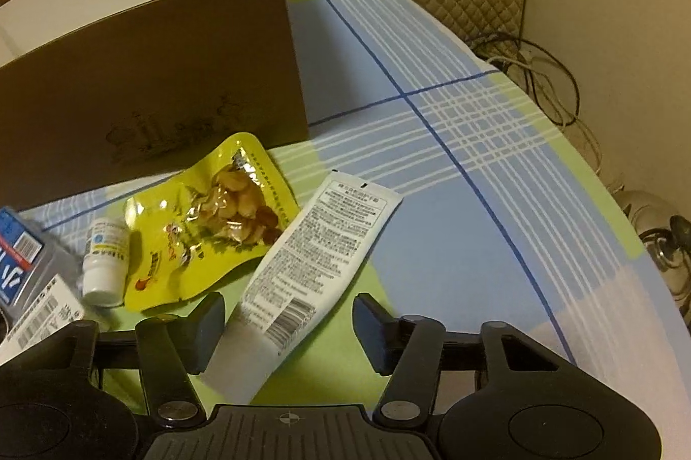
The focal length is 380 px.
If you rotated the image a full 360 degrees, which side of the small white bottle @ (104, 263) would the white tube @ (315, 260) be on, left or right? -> right
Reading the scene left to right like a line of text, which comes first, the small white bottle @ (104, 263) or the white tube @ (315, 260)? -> the small white bottle
